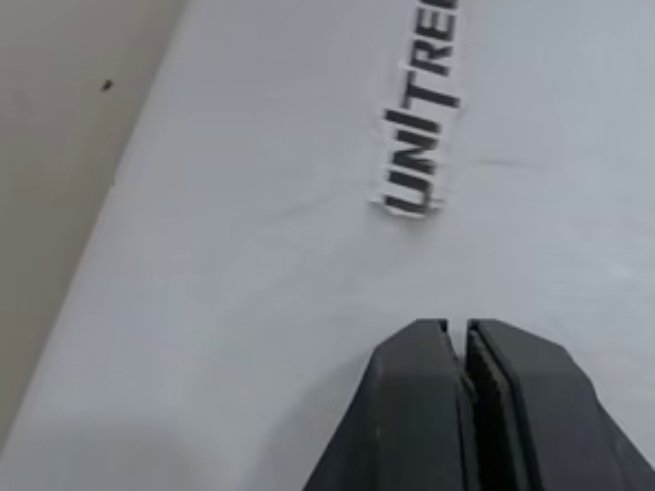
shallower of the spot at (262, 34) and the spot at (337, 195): spot at (337, 195)
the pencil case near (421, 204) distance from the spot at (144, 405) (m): 0.042
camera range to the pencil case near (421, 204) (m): 0.112
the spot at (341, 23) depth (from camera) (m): 0.134
